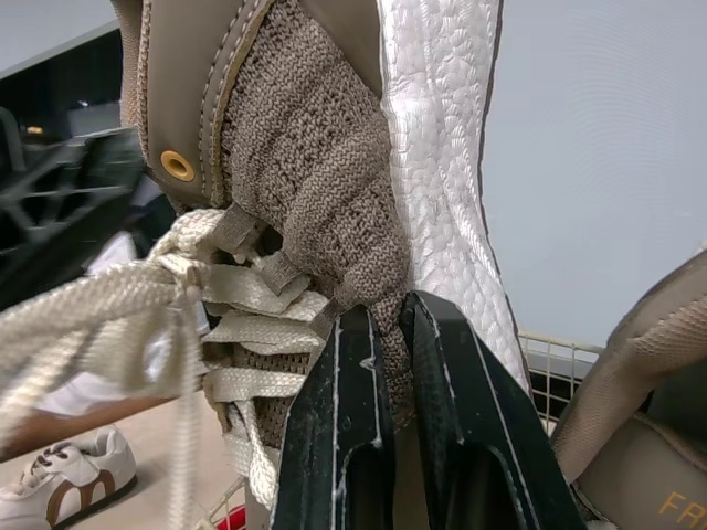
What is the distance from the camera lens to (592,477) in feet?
0.45

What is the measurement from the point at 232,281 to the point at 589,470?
126mm

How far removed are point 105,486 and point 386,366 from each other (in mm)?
477

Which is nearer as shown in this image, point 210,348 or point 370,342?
point 370,342

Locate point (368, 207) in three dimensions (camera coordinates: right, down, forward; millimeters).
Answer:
(3, -13, 92)

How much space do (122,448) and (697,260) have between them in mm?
517

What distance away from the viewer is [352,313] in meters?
0.09

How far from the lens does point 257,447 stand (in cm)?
11.6

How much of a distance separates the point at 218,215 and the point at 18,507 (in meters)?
0.46

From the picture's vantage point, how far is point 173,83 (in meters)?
0.09

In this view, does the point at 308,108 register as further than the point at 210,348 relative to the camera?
No

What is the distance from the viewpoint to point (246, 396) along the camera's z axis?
119mm

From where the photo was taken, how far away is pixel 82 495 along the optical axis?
423 millimetres

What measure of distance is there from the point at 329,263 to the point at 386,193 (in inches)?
0.78

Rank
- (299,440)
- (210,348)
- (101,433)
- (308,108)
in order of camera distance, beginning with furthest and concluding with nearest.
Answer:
1. (101,433)
2. (210,348)
3. (308,108)
4. (299,440)

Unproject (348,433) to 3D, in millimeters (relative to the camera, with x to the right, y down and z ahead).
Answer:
(-1, 23, 61)

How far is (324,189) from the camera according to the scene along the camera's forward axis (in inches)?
3.53

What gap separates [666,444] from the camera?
134mm

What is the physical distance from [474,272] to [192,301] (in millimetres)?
75

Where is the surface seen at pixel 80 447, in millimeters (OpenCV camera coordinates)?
(-288, 188, 452)

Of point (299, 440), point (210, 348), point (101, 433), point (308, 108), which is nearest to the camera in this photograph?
point (299, 440)

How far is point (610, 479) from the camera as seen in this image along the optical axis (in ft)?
0.44

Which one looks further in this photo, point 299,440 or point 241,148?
point 241,148
